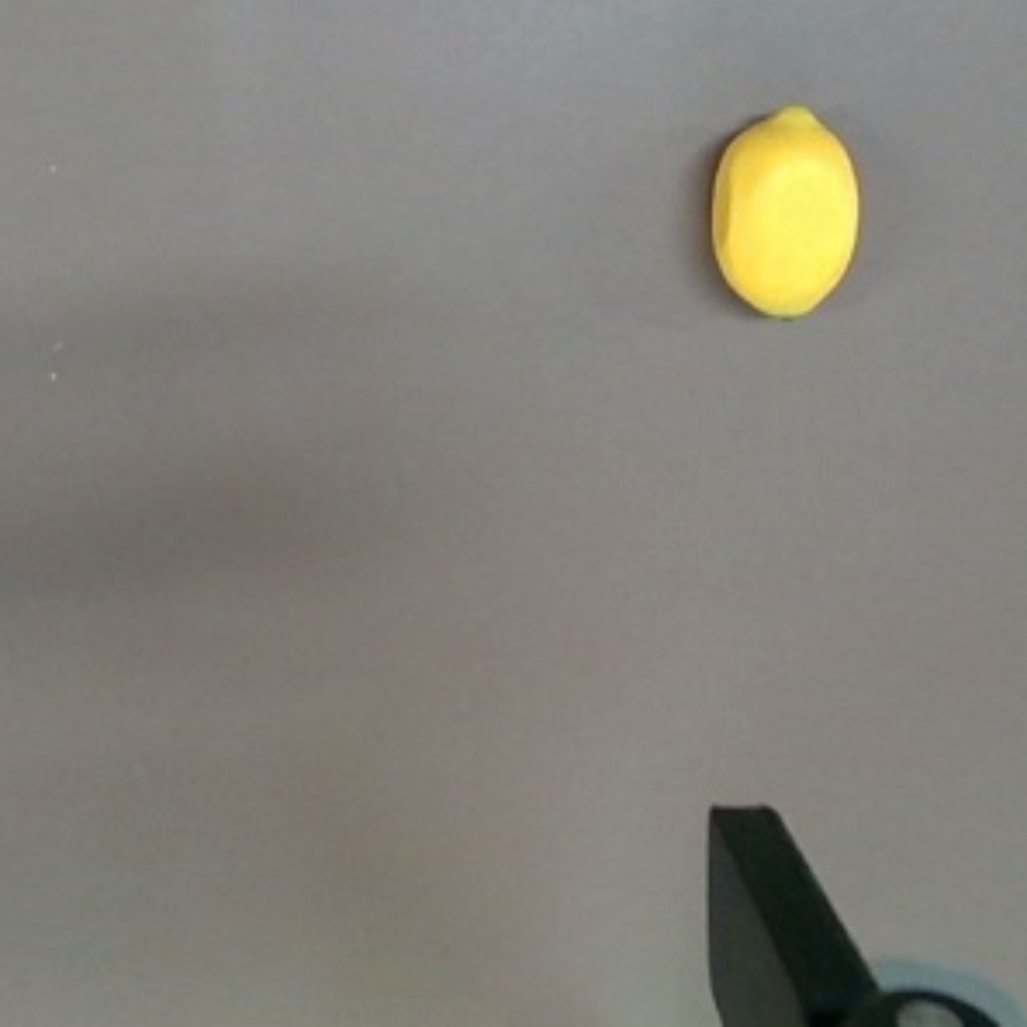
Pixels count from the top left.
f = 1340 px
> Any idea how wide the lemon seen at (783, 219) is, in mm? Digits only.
59
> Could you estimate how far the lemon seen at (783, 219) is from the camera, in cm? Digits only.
56.6
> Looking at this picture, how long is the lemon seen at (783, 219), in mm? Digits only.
88
